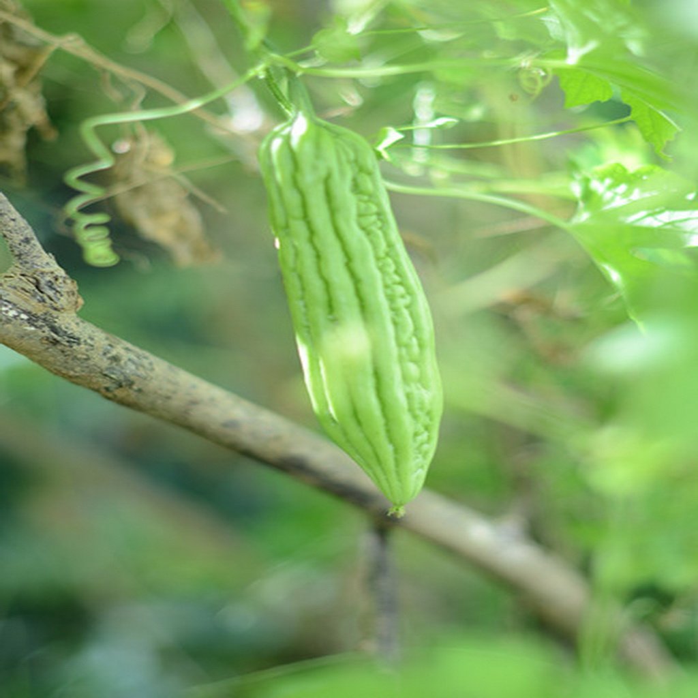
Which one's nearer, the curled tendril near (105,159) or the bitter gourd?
The bitter gourd is in front.
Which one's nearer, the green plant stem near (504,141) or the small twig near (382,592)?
The green plant stem is in front.
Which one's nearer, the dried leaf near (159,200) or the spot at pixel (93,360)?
The spot at pixel (93,360) is in front.
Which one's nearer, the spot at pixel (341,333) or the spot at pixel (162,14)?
The spot at pixel (341,333) is in front.
